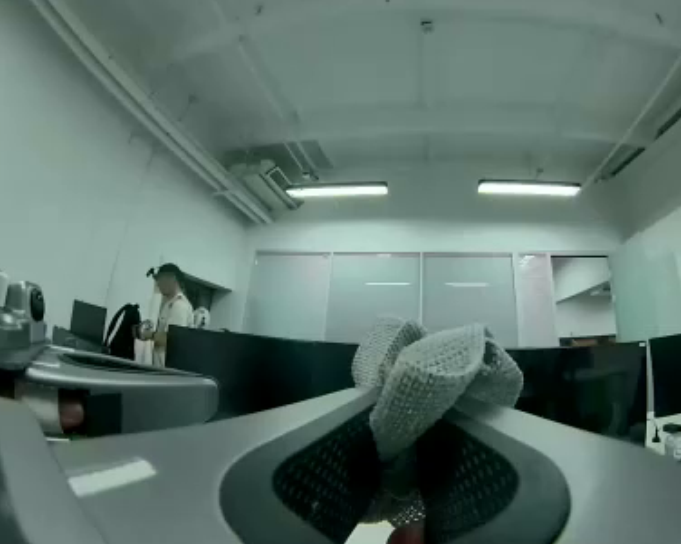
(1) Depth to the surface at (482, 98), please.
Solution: That's 2233 millimeters.
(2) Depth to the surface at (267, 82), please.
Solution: That's 2511 millimeters.
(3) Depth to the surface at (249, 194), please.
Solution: That's 3506 millimeters.
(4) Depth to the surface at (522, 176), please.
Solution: That's 3087 millimeters.
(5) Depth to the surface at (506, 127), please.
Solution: That's 2284 millimeters.
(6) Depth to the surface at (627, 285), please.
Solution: That's 2090 millimeters.
